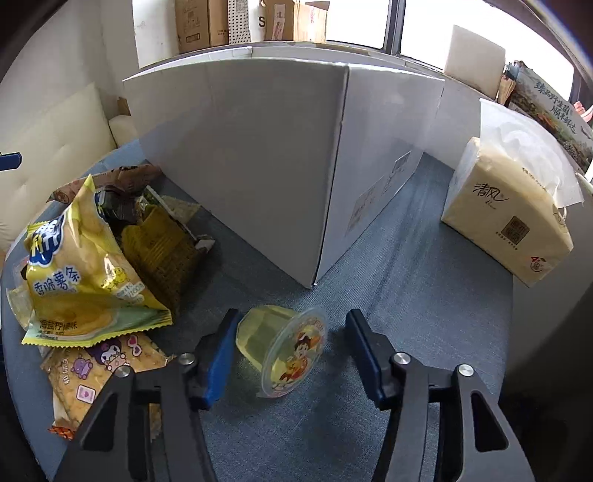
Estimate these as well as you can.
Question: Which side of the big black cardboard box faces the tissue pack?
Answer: The big box is white, not black; its right side.

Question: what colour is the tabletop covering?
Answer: Dark greyish blue

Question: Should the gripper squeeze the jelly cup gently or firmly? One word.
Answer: Gently

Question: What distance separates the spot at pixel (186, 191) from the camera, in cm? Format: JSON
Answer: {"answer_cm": 18.8}

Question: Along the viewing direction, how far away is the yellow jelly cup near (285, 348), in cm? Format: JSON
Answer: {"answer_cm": 9.1}

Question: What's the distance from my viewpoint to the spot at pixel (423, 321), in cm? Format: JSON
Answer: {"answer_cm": 12.7}

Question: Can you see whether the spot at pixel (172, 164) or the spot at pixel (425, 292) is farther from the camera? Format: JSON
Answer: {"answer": "spot at pixel (172, 164)"}

